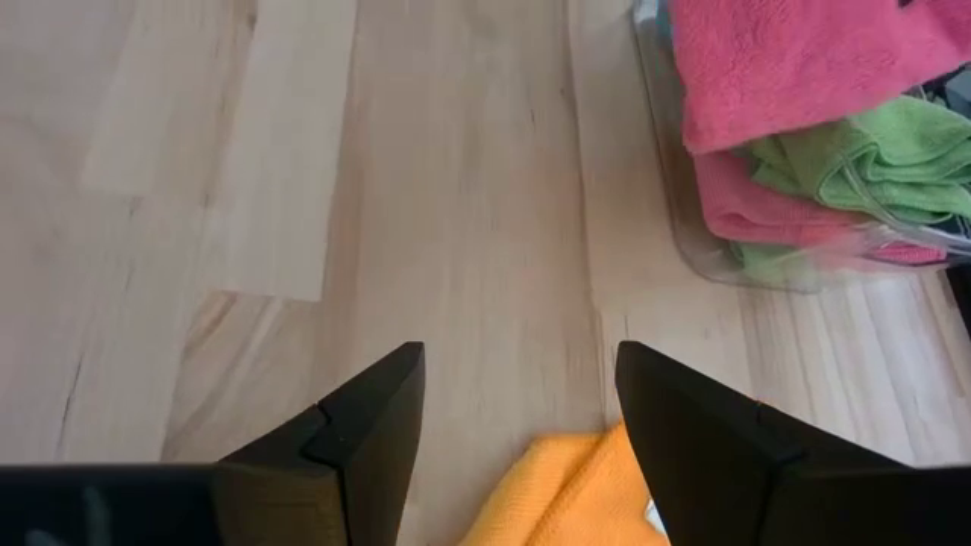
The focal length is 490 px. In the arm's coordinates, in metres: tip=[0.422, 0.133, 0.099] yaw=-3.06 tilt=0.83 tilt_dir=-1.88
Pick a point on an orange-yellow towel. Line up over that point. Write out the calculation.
Orange-yellow towel: at (577, 493)
Going straight down, the gripper lands at: (403, 414)
Error right in the image ≈ 0.083 m
Error up in the image ≈ -0.031 m
Image right, in the arm's axes = (cos(yaw), sin(yaw)) = (cos(-3.06), sin(-3.06)) = (-0.997, -0.082)
Image up, in the arm's axes = (-sin(yaw), cos(yaw)) = (0.082, -0.997)
Move = error right × image right + error up × image up = 0.083 × (-0.997, -0.082) + (-0.031) × (0.082, -0.997) = (-0.085, 0.024) m
Target = tip + move = (0.422, 0.133) + (-0.085, 0.024) = (0.337, 0.157) m
Distance to move = √((-0.085)² + 0.024²) = 0.088 m
Lined up to begin with (within 0.02 m)? 0.088 ≥ 0.02, so no
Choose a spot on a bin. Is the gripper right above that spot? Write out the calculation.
Bin: at (685, 228)
Going straight down, the gripper lands at: (403, 414)
Error right in the image ≈ 0.179 m
Error up in the image ≈ 0.127 m
Image right, in the arm's axes = (cos(yaw), sin(yaw)) = (cos(-3.06), sin(-3.06)) = (-0.997, -0.082)
Image up, in the arm's axes = (-sin(yaw), cos(yaw)) = (0.082, -0.997)
Move = error right × image right + error up × image up = 0.179 × (-0.997, -0.082) + 0.127 × (0.082, -0.997) = (-0.168, -0.141) m
Target = tip + move = (0.422, 0.133) + (-0.168, -0.141) = (0.254, -0.008) m
Distance to move = √((-0.168)² + (-0.141)²) = 0.219 m
Lined up (within 0.02 m)? 0.219 ≥ 0.02, so no
